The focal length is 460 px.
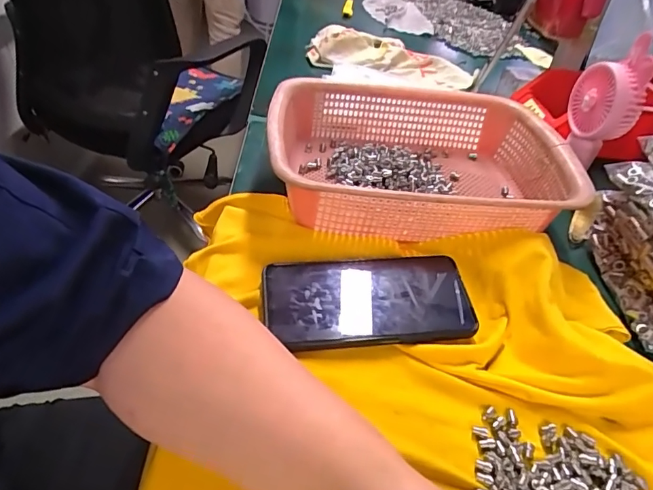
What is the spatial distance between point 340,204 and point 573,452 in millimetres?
242

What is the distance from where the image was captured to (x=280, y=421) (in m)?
0.219

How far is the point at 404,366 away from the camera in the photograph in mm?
335

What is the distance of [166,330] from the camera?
244 mm

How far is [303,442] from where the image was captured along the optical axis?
213 mm

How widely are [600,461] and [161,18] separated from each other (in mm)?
985

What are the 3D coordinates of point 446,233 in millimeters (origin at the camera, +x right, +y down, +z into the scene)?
(109, -10, 414)

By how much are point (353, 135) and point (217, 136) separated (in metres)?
0.781

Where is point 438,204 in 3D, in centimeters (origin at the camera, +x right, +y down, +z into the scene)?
(9.4, -3.4, 38.3)

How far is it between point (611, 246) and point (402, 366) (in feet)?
0.821

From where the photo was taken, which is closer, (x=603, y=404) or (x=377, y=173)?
(x=603, y=404)

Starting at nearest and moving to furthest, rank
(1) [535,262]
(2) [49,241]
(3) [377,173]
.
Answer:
(2) [49,241], (1) [535,262], (3) [377,173]

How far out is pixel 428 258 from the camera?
394 mm

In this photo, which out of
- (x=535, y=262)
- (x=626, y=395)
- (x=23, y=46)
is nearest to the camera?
(x=626, y=395)

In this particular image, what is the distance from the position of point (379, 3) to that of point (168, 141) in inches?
23.94

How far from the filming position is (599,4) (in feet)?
1.949

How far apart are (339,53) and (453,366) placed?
0.575 metres

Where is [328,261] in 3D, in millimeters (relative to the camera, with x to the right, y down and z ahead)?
(1, 14, 378)

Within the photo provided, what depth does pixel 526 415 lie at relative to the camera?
317 millimetres

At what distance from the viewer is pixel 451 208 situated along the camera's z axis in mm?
387

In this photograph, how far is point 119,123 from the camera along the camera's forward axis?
1.063 m

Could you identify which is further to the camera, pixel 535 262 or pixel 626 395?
pixel 535 262

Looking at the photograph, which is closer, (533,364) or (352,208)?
(533,364)
